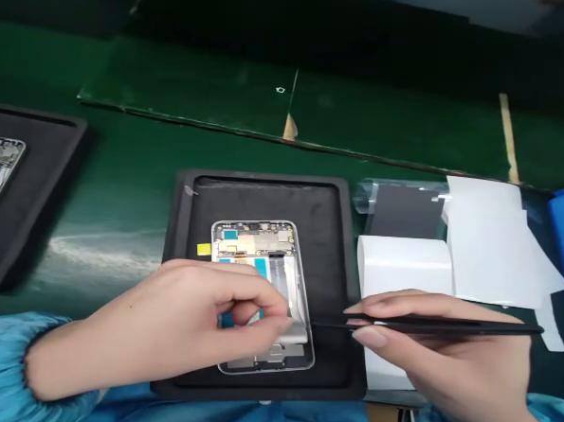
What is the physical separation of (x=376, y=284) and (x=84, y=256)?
0.983 ft

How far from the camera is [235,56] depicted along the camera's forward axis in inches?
17.40

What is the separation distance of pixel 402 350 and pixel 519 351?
0.214 feet

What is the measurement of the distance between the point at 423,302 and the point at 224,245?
0.501 feet

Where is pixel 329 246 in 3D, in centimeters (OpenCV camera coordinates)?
(4.1, 4.5, 27.6)

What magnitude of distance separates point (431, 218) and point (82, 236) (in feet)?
1.24

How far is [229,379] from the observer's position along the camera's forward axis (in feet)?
0.66

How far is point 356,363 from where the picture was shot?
0.23 metres

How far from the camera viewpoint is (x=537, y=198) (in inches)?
17.24

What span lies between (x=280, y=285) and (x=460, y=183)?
0.981 feet

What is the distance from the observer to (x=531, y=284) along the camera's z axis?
37.7 cm

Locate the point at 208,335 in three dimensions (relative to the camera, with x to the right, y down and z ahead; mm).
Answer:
(-36, 82, 135)

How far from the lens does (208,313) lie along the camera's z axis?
0.14 m

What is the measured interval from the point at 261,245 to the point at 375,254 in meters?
0.14

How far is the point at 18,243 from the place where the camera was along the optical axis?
23.8 centimetres

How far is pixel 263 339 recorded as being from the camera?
5.95 inches

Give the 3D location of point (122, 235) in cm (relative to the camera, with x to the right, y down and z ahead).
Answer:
(-16.5, 3.4, 28.8)

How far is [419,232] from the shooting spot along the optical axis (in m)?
0.36
